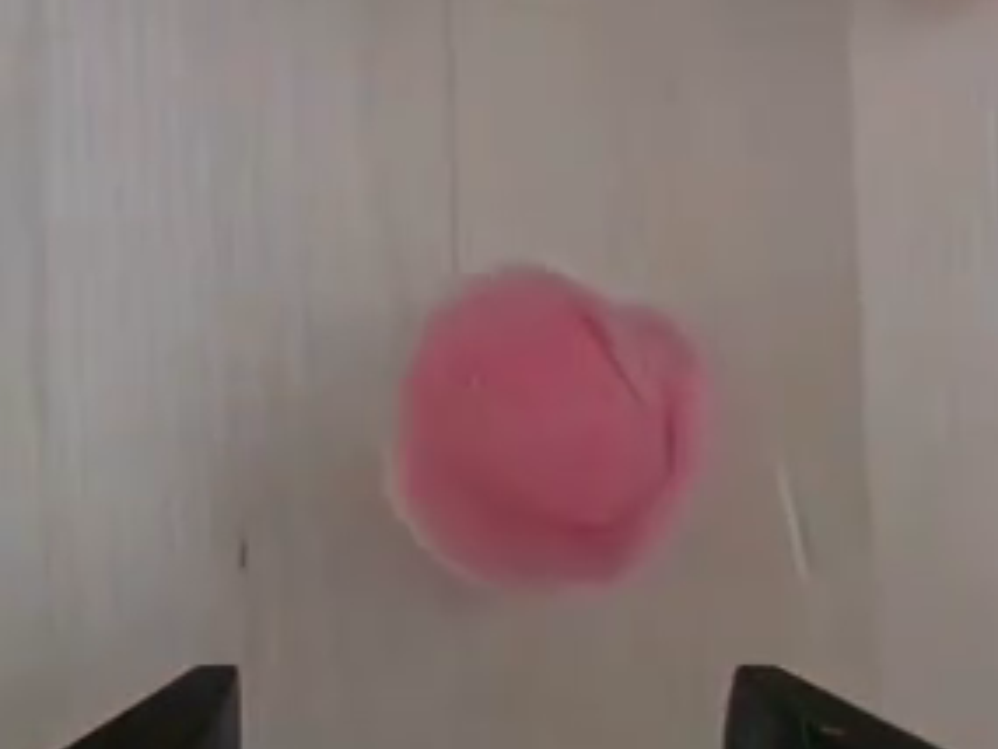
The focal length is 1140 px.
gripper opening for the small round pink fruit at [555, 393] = 0.029m
